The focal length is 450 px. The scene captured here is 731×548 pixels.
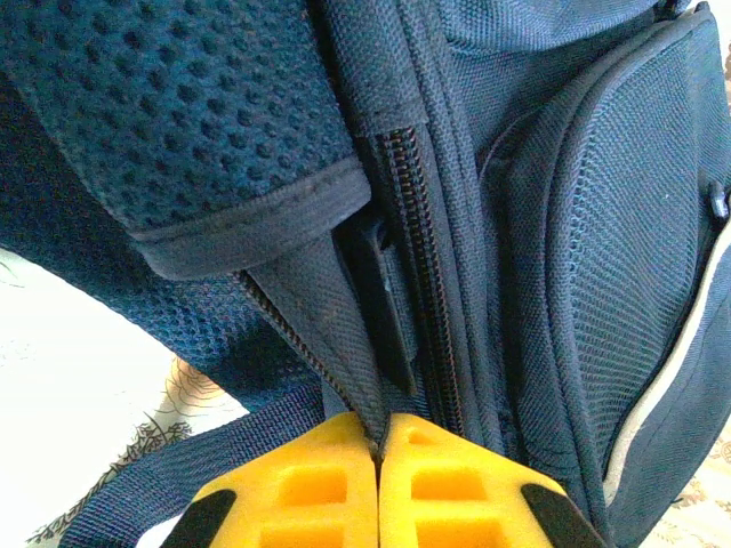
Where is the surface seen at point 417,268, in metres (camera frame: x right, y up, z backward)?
(0.009, 0.001, -0.085)

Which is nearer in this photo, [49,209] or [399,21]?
[399,21]

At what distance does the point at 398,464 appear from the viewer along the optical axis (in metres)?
0.07

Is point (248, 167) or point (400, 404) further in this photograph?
point (400, 404)

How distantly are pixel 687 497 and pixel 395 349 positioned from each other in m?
0.71

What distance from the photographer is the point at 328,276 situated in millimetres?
72

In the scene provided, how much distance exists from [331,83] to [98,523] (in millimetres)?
136

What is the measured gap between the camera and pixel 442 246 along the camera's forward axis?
0.08m

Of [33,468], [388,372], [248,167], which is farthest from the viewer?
[33,468]

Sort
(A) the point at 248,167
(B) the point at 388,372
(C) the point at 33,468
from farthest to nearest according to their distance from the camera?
(C) the point at 33,468 > (B) the point at 388,372 > (A) the point at 248,167

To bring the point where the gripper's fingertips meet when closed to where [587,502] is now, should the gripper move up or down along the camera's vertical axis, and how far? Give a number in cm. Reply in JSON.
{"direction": "down", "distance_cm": 3.3}

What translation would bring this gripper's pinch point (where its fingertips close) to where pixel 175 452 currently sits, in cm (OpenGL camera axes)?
(-6.0, -1.9, -3.9)

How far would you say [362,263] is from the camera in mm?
81

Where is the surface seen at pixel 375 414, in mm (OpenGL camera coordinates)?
(1, -24, -77)

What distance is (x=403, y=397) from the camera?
0.10m

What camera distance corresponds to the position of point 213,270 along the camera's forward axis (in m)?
0.07

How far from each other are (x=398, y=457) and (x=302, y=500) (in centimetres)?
1.7

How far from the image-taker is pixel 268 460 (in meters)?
0.07

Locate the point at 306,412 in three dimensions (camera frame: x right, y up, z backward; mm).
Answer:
(-18, -40, -128)

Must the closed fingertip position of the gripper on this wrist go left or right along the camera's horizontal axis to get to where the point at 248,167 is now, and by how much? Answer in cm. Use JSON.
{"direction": "left", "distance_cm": 1.9}

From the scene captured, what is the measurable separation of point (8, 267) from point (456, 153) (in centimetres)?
11.4

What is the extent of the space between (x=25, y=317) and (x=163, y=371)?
0.134 ft

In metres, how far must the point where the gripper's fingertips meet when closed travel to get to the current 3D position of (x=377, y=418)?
0.02

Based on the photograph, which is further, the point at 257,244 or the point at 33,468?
the point at 33,468

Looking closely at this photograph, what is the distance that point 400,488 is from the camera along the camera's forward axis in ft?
0.21

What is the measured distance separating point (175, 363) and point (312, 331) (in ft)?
0.30

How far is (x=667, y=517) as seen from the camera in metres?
0.60
